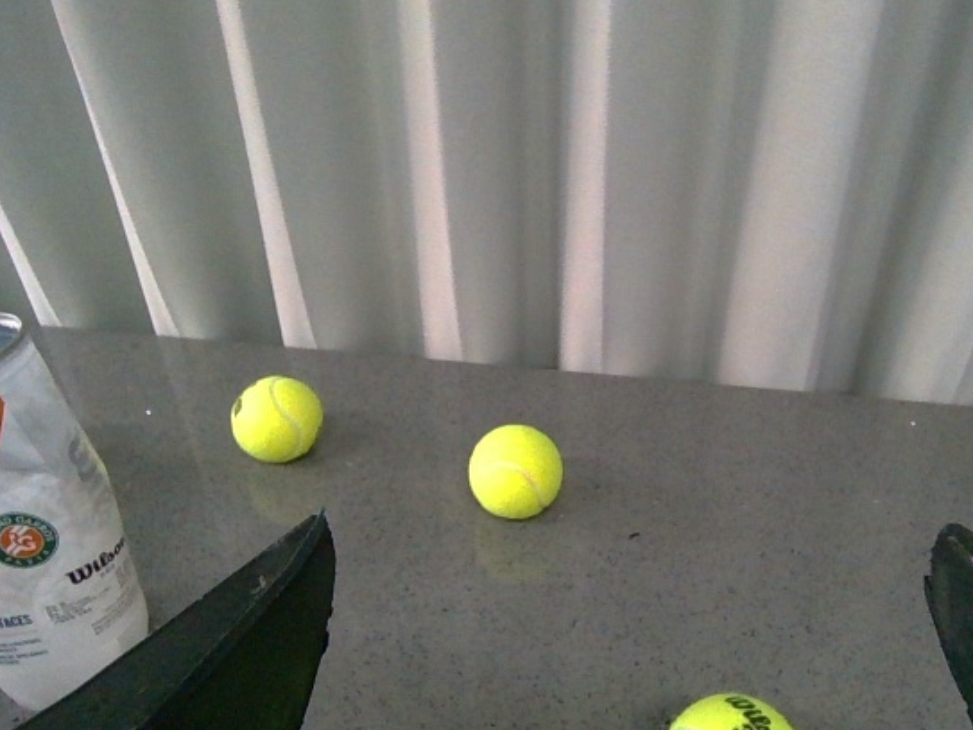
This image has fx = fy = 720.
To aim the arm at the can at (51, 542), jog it 0.239 m left and 0.154 m down.
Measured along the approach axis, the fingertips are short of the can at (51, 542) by 0.163 m.
